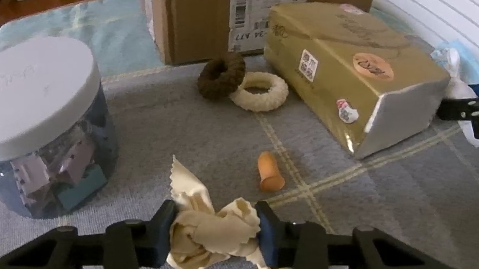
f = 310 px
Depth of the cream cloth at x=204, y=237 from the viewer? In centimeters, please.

Its depth is about 12.4 cm.

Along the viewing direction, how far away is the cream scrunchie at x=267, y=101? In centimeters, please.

Approximately 22.7 cm.

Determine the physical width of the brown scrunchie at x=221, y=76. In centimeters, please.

3.8 cm

